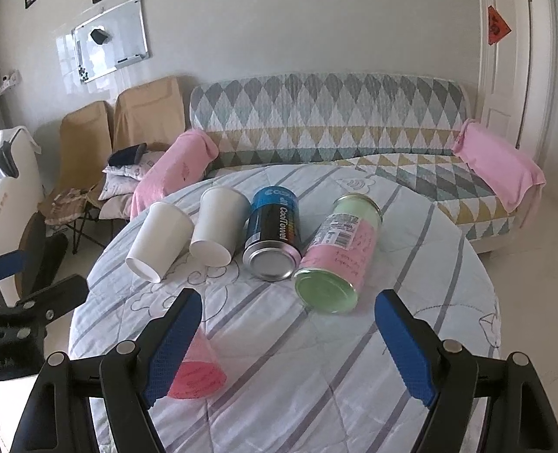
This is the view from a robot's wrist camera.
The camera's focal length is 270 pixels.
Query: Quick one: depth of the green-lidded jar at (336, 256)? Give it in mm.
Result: Looks like 237 mm.
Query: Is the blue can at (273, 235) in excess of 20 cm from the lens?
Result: yes
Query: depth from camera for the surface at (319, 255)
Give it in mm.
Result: 242 mm, roughly.
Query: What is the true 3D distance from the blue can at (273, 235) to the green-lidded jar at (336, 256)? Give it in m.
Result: Roughly 0.072 m.
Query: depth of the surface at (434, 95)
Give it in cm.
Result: Roughly 117.3 cm.
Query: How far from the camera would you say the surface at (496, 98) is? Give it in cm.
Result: Estimated at 169.8 cm.
